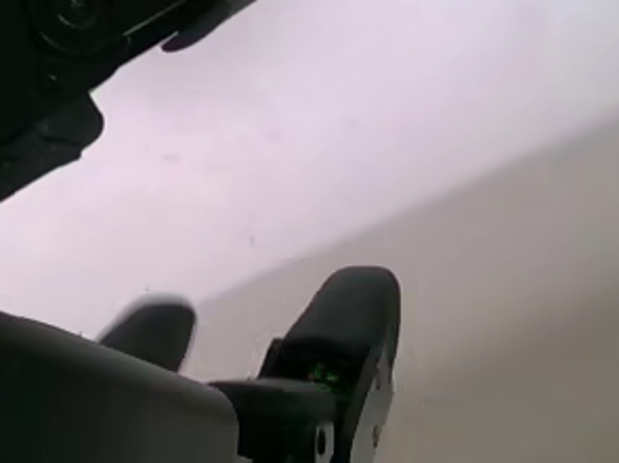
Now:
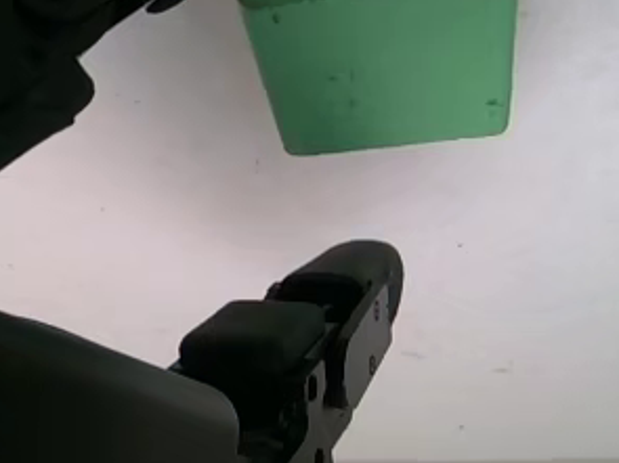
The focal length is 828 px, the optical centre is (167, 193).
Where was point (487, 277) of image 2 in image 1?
[303, 29]
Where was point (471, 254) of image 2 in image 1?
[281, 10]
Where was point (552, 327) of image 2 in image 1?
[371, 60]
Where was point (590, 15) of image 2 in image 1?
out of view
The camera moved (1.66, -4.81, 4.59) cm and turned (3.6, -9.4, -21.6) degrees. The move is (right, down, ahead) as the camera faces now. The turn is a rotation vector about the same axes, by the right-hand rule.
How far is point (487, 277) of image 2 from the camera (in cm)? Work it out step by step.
In image 1: (303, 29)
Lens distortion: small
Without the rotation = (303, 29) rotated by (-3.6, 9.4, 21.6) degrees = (487, 165)
Parallax in y = 165 − 277 = -112 px
Pixels from centre = 165 − 193 = -28 px
Depth = (focal length × move down − pixels from centre × move ahead) / parallax = (828 × (-4.81) − (-28) × 4.59) / (-112) = (-3982.68 − (-128.52)) / (-112) = -3854.16 / (-112) = 34.4 cm
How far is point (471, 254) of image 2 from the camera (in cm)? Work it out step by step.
In image 1: (281, 10)
Lens distortion: small
Without the rotation = (281, 10) rotated by (-3.6, 9.4, 21.6) degrees = (471, 138)
Parallax in y = 138 − 254 = -116 px
Pixels from centre = 138 − 193 = -55 px
Depth = (focal length × move down − pixels from centre × move ahead) / parallax = (828 × (-4.81) − (-55) × 4.59) / (-116) = (-3982.68 − (-252.45)) / (-116) = -3730.23 / (-116) = 32.2 cm
